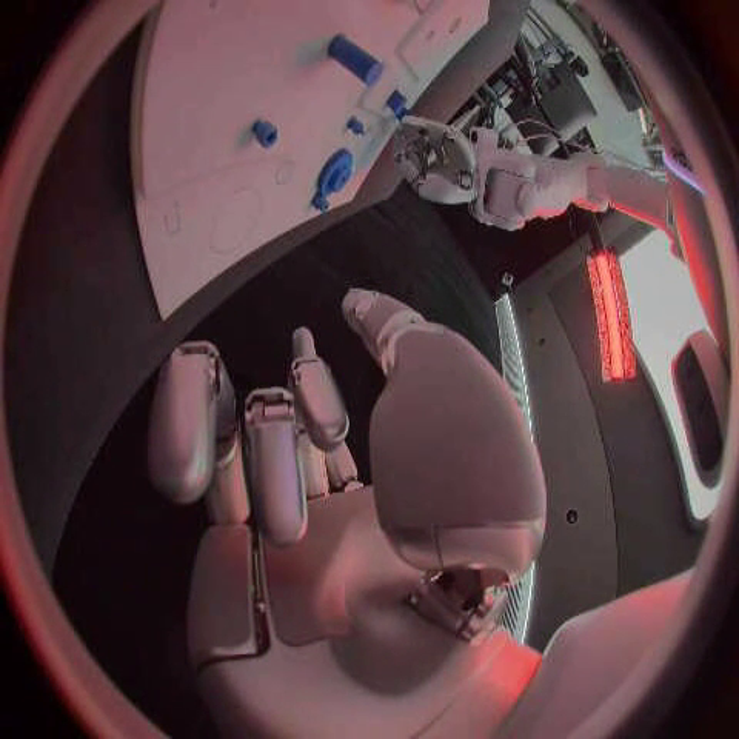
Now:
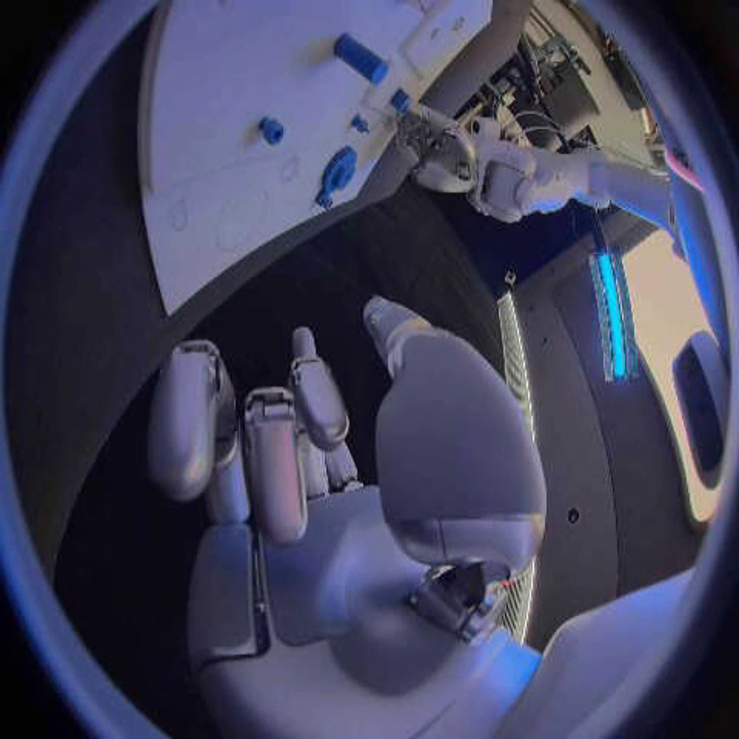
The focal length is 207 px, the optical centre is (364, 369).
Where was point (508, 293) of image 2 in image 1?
[506, 294]
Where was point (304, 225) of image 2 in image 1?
[300, 227]
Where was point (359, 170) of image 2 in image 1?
[355, 172]
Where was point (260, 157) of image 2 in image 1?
[254, 160]
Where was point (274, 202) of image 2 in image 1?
[270, 205]
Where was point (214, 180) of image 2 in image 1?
[209, 184]
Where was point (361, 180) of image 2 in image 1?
[357, 183]
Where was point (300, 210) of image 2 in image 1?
[297, 212]
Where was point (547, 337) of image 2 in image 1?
[545, 339]
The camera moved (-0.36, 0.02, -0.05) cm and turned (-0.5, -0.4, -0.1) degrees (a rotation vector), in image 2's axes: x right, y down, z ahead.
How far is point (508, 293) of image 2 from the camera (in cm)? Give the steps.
Same point in image 1: (506, 294)
Lens distortion: too large to triangulate
Estimated depth ~ 258.1 cm
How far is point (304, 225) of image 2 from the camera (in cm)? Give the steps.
Same point in image 1: (300, 227)
Lens distortion: too large to triangulate
Estimated depth ~ 31.0 cm
